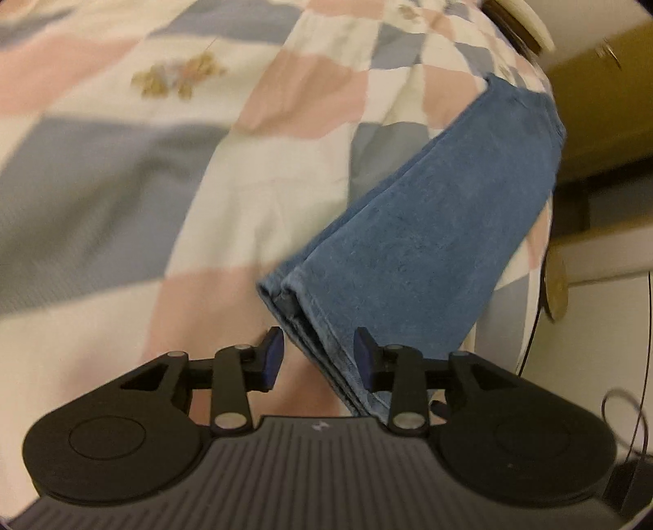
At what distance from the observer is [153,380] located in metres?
0.08

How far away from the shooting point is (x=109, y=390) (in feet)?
0.20

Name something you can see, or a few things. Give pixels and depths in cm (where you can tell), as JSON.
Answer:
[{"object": "checked quilt", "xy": [123, 171], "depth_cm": 14.5}, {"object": "thin cable", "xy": [641, 408]}, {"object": "yellowish cabinet", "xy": [604, 106]}]

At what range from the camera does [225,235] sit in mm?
177

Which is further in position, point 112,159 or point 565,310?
point 565,310

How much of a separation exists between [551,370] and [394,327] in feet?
4.39

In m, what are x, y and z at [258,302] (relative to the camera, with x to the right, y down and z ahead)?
(-0.036, 0.024, 0.172)

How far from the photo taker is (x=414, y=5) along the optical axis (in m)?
0.45

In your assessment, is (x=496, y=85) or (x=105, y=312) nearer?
(x=105, y=312)

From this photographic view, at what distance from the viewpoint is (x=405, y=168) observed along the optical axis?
11.66 inches

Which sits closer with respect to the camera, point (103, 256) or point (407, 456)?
point (407, 456)

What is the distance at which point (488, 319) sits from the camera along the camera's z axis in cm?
34.0

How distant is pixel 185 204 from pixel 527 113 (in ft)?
2.26

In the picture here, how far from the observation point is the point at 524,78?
67.0 centimetres

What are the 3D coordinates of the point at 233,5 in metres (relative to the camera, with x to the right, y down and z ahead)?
(-0.105, -0.304, 0.256)

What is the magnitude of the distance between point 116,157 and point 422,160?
0.945 feet

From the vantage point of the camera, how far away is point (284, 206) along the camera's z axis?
8.47 inches

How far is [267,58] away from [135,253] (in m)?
0.23
